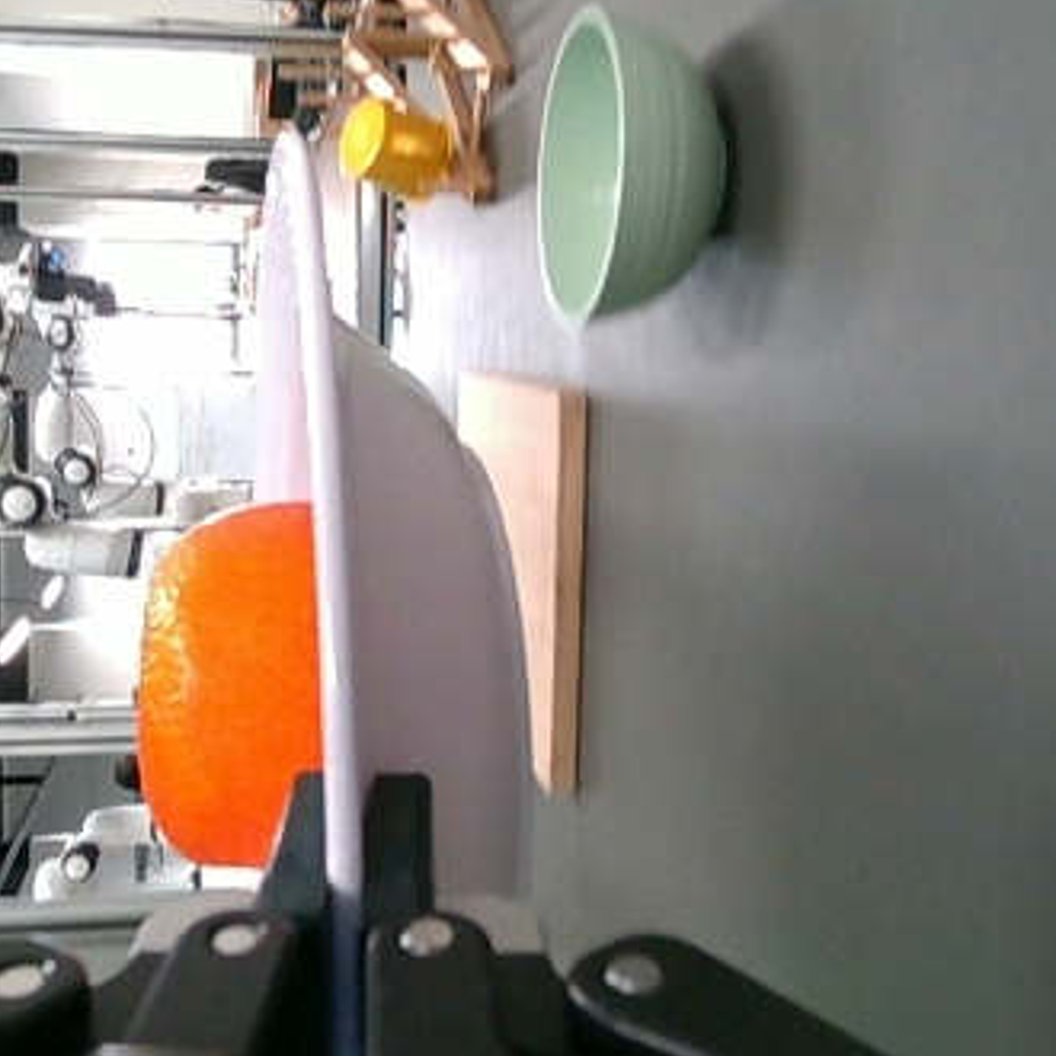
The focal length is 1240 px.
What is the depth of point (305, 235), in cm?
18.8
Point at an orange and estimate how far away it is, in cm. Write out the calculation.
Position in the image: (222, 680)
Edges: (227, 516), (227, 865)
Size in the image = 865 - 516 = 349 px
Actual size ≈ 5.6 cm
Distance from the camera = focal length * actual size / size in the image = 1240 * 5.6 / 349 = 19.9 cm
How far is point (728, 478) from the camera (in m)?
0.508
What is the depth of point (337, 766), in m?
0.142
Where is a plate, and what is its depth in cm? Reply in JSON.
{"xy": [427, 580], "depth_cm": 17.3}
